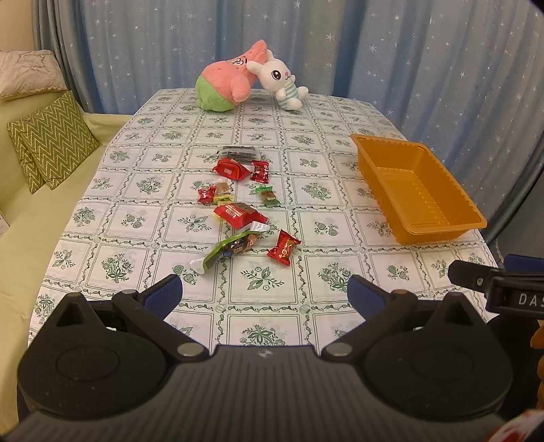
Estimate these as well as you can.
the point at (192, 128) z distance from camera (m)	0.57
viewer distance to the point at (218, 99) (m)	0.59
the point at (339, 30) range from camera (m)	0.66
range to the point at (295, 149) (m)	0.53
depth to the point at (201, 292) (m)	0.30
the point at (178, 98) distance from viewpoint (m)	0.72
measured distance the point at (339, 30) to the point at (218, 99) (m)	0.49
